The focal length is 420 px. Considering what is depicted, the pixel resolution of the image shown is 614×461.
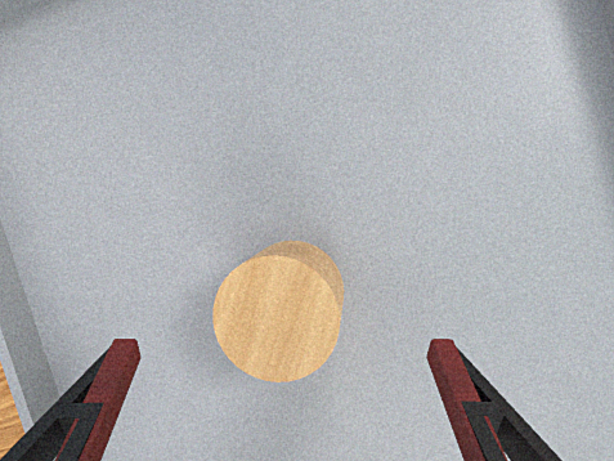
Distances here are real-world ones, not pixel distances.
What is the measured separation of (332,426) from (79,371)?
114 millimetres

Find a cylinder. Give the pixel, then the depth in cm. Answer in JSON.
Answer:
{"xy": [279, 312], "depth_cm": 13.2}

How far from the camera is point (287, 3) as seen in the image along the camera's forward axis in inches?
6.15

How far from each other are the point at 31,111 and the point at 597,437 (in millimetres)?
260

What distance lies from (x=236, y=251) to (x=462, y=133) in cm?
9.8

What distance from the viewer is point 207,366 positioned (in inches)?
6.93

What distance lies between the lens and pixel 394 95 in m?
0.155

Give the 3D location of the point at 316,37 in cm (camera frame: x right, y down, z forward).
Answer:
(0.3, -7.3, 15.6)

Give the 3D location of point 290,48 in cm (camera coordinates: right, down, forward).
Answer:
(-0.6, -7.0, 15.8)

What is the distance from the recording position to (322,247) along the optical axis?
165mm

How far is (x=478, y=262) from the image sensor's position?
0.158 metres

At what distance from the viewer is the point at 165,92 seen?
0.544 ft

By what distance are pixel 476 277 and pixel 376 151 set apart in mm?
61

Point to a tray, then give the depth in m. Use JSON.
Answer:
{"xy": [368, 144], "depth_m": 0.158}

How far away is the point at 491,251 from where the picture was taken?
0.515ft

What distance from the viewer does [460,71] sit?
5.96 inches
